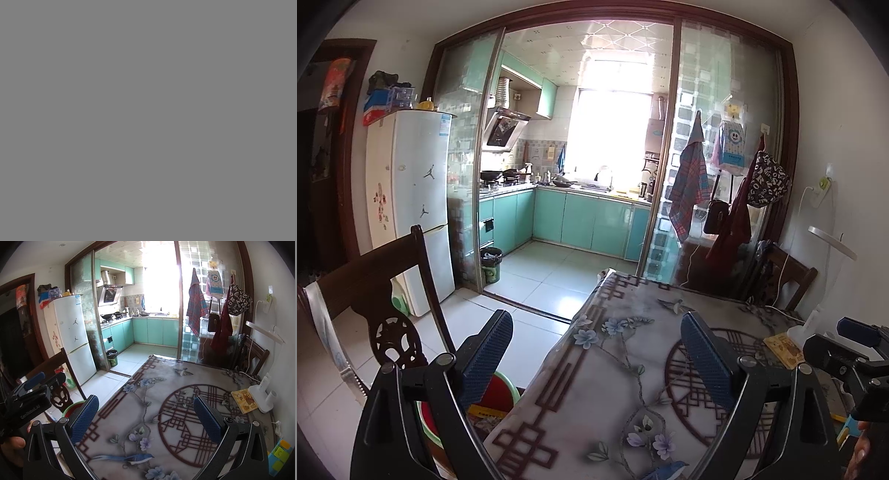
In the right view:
The 3D distance between the white fridge @ (416, 207) and the small dark waste bin @ (491, 264) comes to 0.9 meters.
The spot at pixel (594, 104) has a depth from the camera of 2.8 meters.
Seen from the camera, the spot at pixel (738, 220) lies at a depth of 1.0 meters.
The white fridge @ (416, 207) sits 1.2 meters from the camera.
Along the camera's viewing axis, the spot at pixel (537, 363) is 1.2 meters out.
